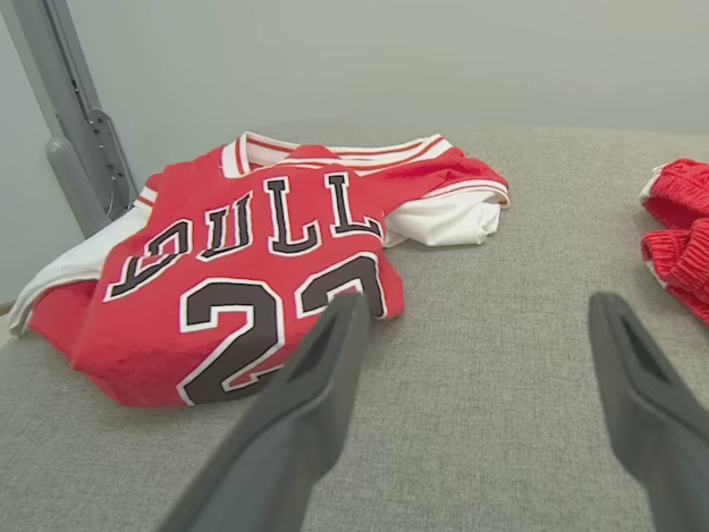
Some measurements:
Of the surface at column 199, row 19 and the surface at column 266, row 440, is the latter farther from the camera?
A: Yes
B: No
B
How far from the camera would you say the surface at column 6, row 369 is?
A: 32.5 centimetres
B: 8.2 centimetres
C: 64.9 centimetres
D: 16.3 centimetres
A
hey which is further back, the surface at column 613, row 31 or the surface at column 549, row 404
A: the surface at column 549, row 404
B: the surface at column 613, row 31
B
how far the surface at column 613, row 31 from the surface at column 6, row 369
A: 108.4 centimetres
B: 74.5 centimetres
B
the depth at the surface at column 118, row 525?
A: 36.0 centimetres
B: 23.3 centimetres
B
